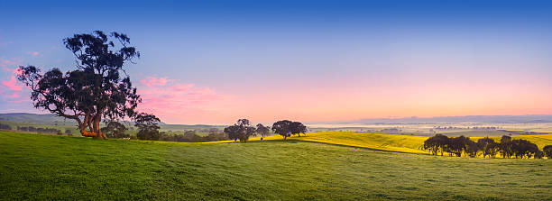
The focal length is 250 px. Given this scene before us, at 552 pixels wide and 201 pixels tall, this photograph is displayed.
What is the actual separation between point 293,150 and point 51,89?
119 feet

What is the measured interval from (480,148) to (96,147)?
7618cm

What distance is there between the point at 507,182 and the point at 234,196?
2561 cm

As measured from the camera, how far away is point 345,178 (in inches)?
918

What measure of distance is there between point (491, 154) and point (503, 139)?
6712mm

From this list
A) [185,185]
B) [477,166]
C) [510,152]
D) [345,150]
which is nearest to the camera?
[185,185]

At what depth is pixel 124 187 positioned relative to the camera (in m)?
13.1

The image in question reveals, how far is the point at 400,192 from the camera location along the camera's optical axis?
1873 cm

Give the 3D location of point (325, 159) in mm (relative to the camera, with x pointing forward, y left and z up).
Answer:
(36031, -7135, -8510)

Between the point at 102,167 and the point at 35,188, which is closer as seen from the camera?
the point at 35,188

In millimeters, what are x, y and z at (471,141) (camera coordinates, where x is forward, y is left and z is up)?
(60781, -47812, -10159)

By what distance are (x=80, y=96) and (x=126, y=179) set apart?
27.2 m

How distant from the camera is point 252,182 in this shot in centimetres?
1825

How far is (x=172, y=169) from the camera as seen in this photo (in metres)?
18.1

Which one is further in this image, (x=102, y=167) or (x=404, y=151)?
(x=404, y=151)

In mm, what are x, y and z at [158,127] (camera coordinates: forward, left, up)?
(57969, 27486, -6319)

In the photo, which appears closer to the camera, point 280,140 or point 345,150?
point 345,150

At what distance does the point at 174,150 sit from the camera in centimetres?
2870

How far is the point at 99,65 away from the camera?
38969 millimetres

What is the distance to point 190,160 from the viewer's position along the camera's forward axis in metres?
22.9

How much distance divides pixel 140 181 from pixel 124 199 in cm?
261

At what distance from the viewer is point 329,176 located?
24109mm

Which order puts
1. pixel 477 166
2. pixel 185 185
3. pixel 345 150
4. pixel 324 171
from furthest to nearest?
pixel 345 150 → pixel 477 166 → pixel 324 171 → pixel 185 185
